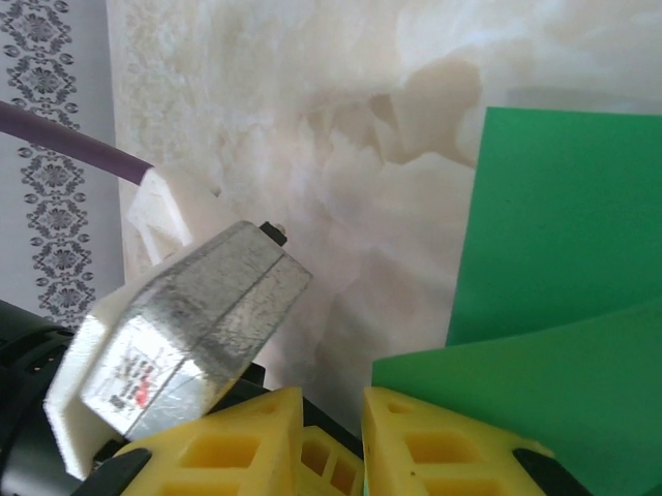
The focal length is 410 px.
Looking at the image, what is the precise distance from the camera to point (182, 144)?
28.4cm

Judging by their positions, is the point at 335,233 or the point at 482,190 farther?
the point at 335,233

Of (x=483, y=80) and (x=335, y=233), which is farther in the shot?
(x=335, y=233)

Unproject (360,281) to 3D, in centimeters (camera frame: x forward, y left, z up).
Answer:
(14.0, -1.0, -1.0)

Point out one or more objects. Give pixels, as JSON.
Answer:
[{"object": "purple cable", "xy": [63, 134]}, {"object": "white mount", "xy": [178, 215]}]

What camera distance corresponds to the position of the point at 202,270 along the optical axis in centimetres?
7.5

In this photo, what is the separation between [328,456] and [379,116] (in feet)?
0.35

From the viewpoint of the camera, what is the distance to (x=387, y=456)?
6.1cm

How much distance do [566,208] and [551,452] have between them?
0.04 metres

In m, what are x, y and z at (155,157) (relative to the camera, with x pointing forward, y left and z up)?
(0.348, 0.151, 0.082)

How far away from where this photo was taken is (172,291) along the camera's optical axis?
0.07 metres

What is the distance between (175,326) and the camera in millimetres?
68

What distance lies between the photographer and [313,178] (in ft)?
0.51

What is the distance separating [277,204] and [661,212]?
0.14 m

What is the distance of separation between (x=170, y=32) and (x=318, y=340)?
0.809 feet

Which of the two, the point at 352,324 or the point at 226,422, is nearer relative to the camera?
the point at 226,422

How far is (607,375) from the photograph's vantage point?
6.7 cm

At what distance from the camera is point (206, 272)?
0.246 ft
